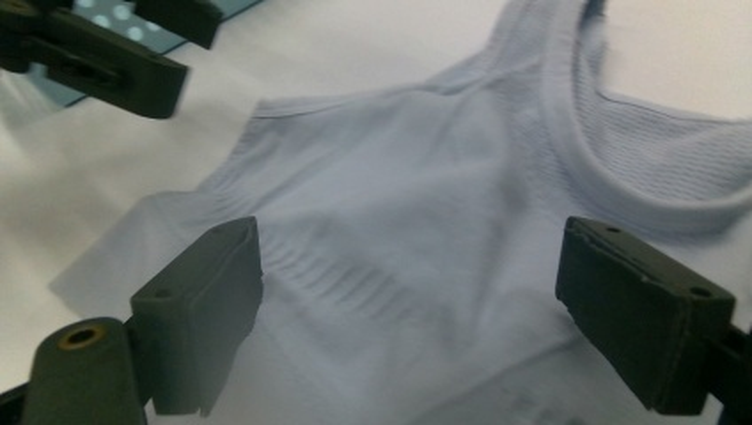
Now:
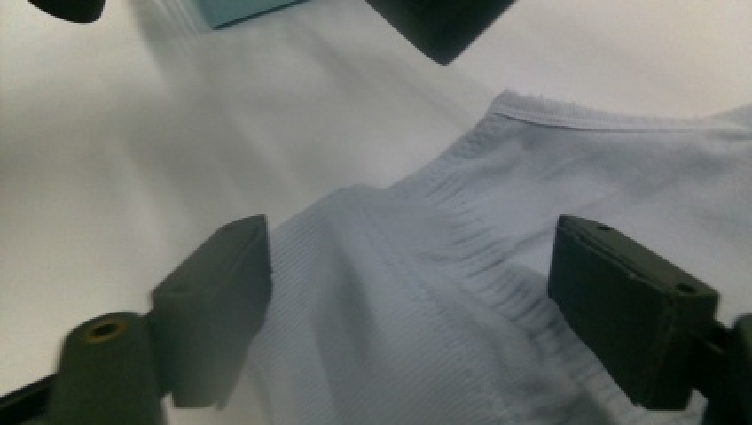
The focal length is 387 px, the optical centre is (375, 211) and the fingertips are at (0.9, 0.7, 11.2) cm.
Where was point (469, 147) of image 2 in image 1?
[242, 145]
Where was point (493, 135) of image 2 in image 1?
[255, 132]
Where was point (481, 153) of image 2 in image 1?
[250, 147]
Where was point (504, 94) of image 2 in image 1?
[259, 102]
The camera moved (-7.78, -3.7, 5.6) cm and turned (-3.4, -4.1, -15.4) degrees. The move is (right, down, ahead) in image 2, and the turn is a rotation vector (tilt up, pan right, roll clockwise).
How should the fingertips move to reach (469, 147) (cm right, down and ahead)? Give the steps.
In image 1: (242, 145)
Lens distortion: small
Corrected for the turn = (242, 145) rotated by (3.4, 4.1, 15.4) degrees = (295, 94)
Parallax in x = 295 - 469 = -174 px
Pixels from centre = 295 - 375 = -80 px
Depth = (focal length * move right - pixels from centre * move ahead) / parallax = (387 * (-7.78) - (-80) * 5.6) / (-174) = (-3010.86 - (-448)) / (-174) = -2562.86 / (-174) = 14.7 cm
Right of the camera = (x - centre x) * depth / focal length = (469 - 375) * 14.7 / 387 = 3.6 cm
Down from the camera = (y - centre y) * depth / focal length = (147 - 211) * 14.7 / 387 = -2.4 cm
Offset = (right, down, depth) - fingertips = (3.6, -2.4, 14.7) - (0.9, 0.7, 11.2) = (2.7, -3.1, 3.5) cm
Would the fingertips close on that exact spot? no
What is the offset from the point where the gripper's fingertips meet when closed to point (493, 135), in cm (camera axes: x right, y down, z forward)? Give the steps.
In image 1: (255, 132)
Lens distortion: small
Corrected for the turn = (255, 132) rotated by (3.4, 4.1, 15.4) degrees = (311, 84)
Parallax in x = 311 - 493 = -182 px
Pixels from centre = 311 - 375 = -64 px
Depth = (focal length * move right - pixels from centre * move ahead) / parallax = (387 * (-7.78) - (-64) * 5.6) / (-182) = (-3010.86 - (-358.4)) / (-182) = -2652.46 / (-182) = 14.6 cm
Right of the camera = (x - centre x) * depth / focal length = (493 - 375) * 14.6 / 387 = 4.5 cm
Down from the camera = (y - centre y) * depth / focal length = (135 - 211) * 14.6 / 387 = -2.9 cm
Offset = (right, down, depth) - fingertips = (4.5, -2.9, 14.6) - (0.9, 0.7, 11.2) = (3.6, -3.6, 3.4) cm
Would the fingertips close on that exact spot? no
